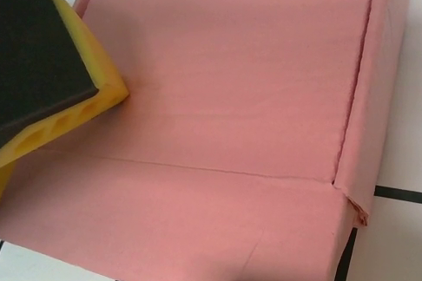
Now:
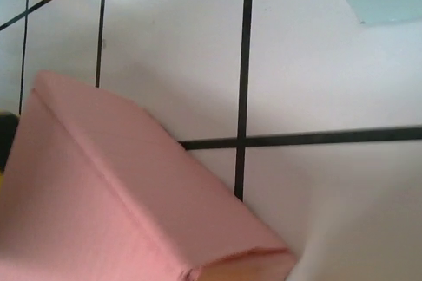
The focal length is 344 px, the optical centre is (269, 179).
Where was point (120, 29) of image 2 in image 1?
out of view
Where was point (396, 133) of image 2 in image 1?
out of view
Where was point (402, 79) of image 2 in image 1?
out of view
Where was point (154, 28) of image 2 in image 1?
out of view
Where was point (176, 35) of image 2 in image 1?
out of view
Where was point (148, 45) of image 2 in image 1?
out of view
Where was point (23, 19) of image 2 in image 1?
out of view
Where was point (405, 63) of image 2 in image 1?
out of view
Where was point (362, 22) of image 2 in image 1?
out of view
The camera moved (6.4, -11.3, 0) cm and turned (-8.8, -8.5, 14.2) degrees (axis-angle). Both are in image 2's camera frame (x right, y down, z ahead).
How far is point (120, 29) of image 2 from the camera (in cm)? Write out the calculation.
Match in image 1: out of view, so can't triangulate
Estimated depth: about 17.1 cm
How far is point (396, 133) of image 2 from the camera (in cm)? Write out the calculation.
Match in image 1: out of view, so can't triangulate
Estimated depth: about 9.2 cm
